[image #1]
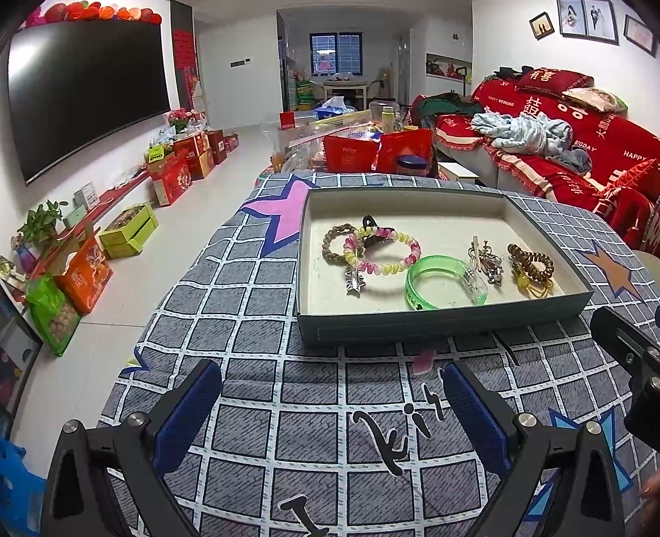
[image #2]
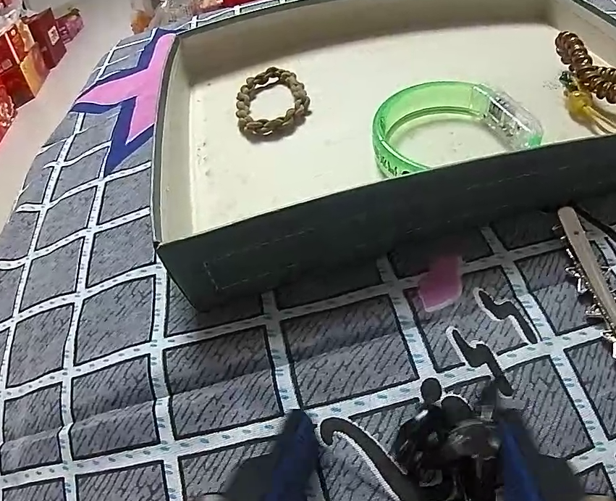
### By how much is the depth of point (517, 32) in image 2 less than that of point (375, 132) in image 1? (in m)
0.668

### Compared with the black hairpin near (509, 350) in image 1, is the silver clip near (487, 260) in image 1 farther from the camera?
Yes

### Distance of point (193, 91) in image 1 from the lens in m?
2.654

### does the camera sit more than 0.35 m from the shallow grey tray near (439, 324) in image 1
No

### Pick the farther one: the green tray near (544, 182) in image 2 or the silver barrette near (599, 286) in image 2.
green tray

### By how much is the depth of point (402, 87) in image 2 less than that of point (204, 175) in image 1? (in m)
1.983

